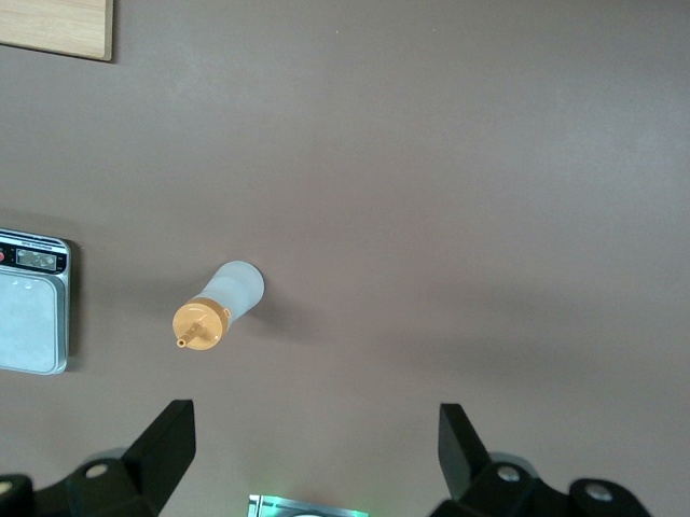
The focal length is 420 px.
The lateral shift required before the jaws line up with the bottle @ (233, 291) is 122 millimeters to the left.
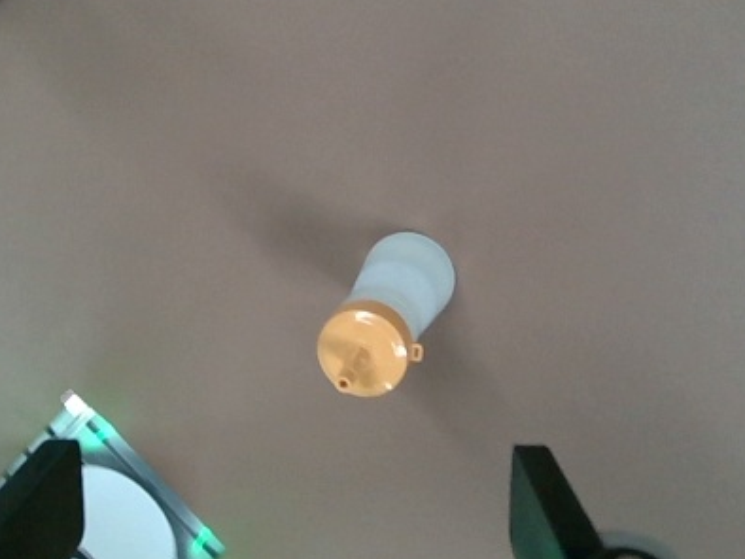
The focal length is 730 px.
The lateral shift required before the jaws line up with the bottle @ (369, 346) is 24 millimeters to the right.
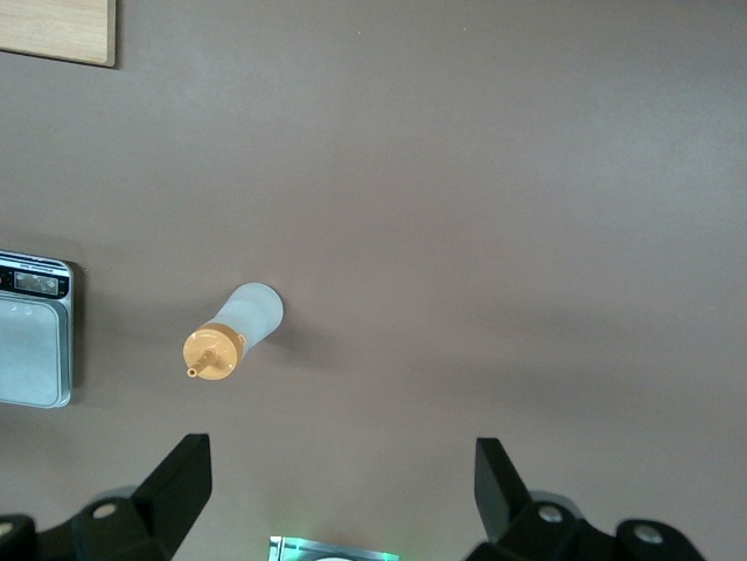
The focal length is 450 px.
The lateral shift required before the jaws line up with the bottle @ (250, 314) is 126 millimeters to the left.
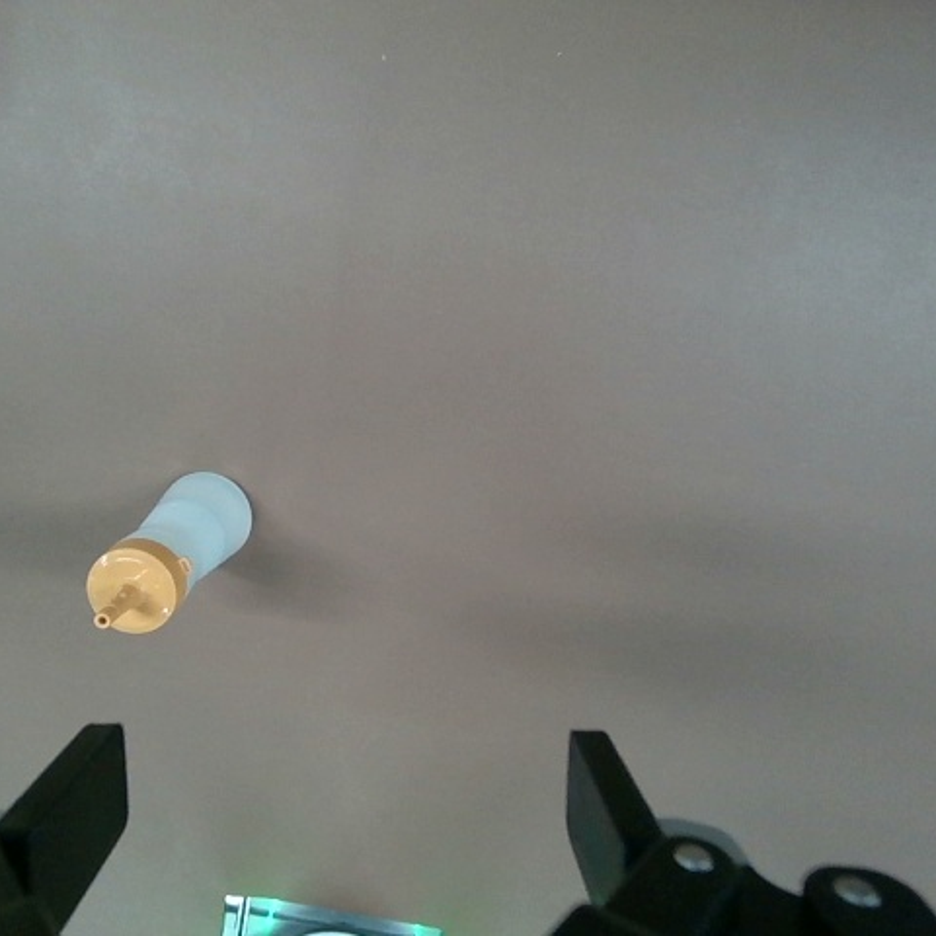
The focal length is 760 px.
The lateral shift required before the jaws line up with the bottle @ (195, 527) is 122 millimeters to the left.
